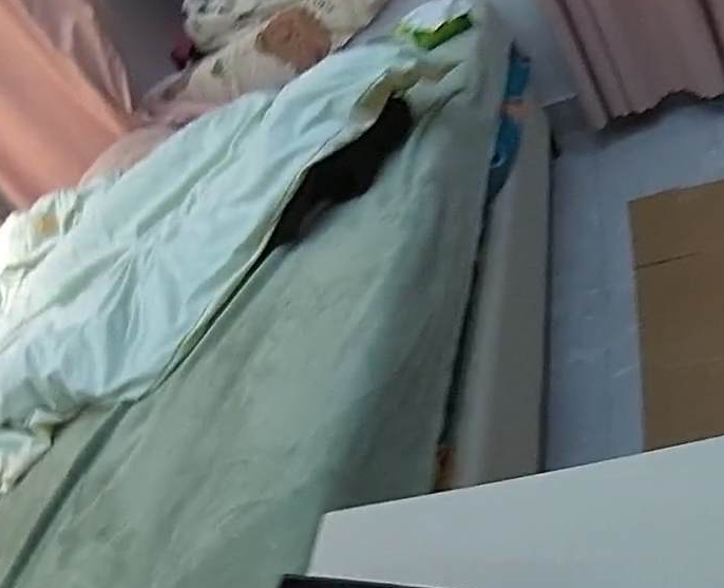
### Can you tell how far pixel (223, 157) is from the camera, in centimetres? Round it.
121 cm.

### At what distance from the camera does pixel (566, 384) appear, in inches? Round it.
38 in.

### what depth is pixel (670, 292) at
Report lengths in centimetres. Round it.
100 cm.

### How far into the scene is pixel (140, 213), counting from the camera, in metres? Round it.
1.20 m.

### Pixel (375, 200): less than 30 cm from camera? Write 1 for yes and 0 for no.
0

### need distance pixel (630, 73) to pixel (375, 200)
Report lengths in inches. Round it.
40 in.

